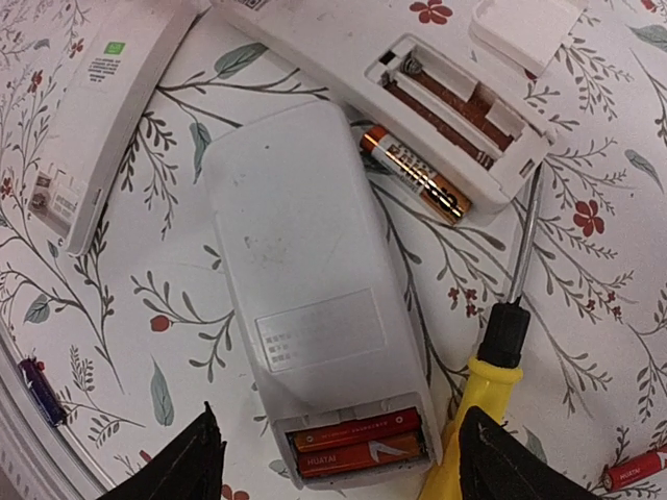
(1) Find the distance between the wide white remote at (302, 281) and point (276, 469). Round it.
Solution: approx. 8 centimeters
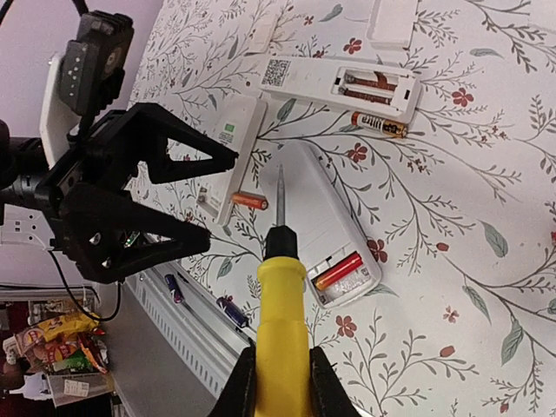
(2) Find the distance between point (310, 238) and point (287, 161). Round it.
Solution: approx. 7 centimeters
